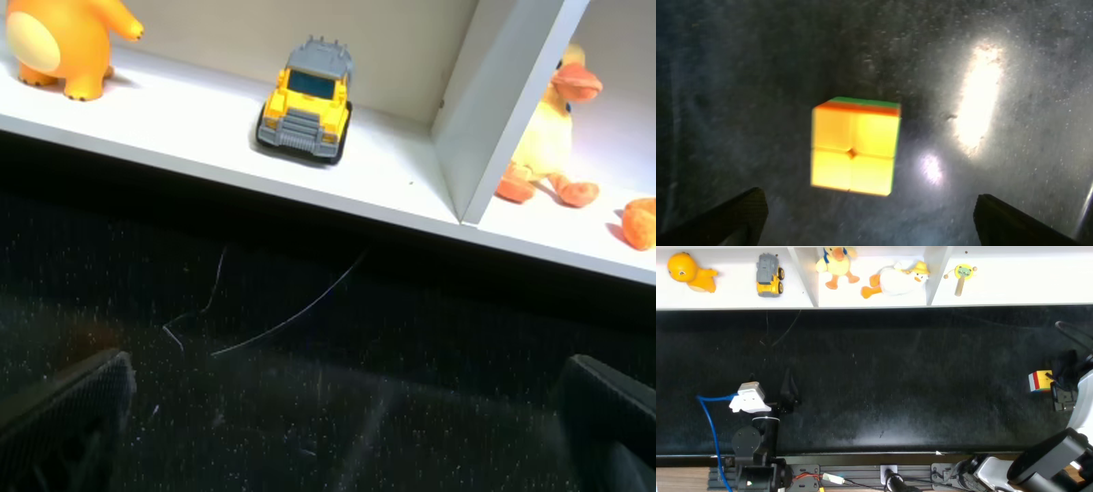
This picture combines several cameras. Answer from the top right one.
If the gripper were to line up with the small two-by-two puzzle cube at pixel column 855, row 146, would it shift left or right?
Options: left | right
left
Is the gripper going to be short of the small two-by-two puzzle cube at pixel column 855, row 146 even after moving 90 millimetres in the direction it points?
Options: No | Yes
No
